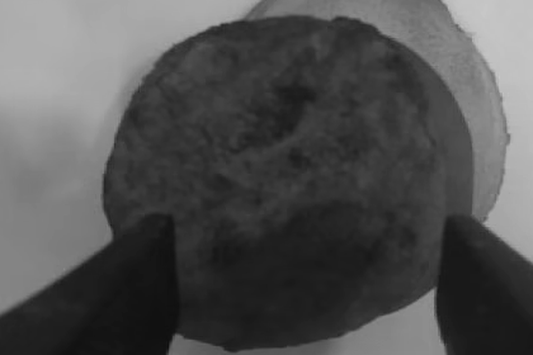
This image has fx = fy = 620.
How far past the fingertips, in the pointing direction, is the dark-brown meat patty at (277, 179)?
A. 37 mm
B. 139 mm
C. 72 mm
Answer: A.
